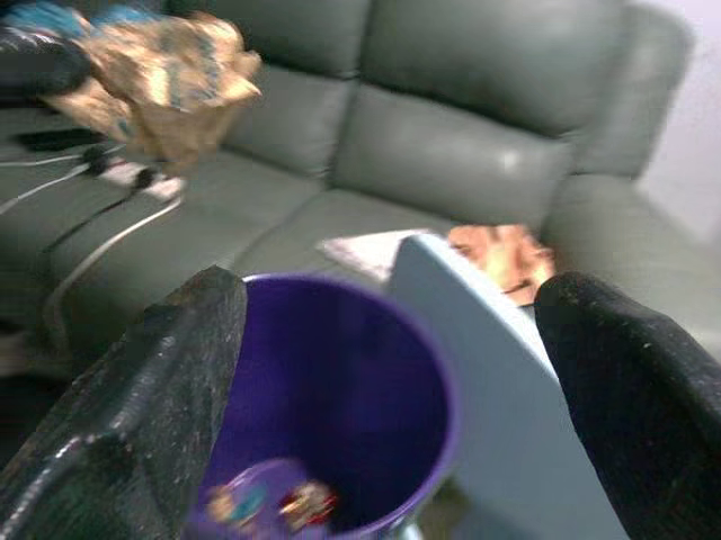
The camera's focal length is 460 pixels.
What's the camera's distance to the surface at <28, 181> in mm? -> 864 mm
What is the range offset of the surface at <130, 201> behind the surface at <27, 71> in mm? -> 653 mm
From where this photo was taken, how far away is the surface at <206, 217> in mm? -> 877 mm
